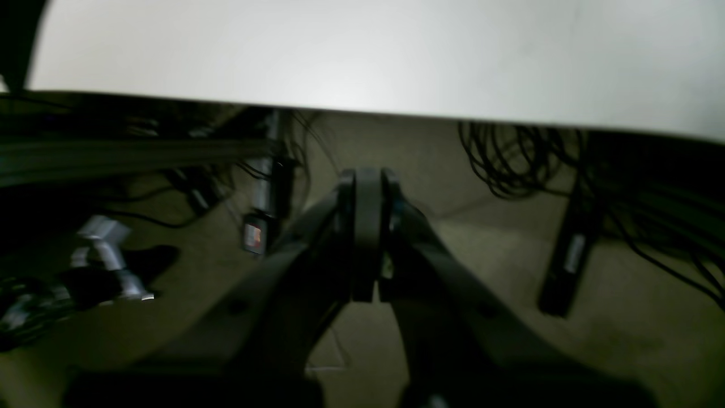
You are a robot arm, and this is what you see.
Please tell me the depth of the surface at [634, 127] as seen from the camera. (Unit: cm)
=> Its depth is about 14.0cm.
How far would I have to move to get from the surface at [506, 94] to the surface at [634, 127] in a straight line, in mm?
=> It's about 58mm.
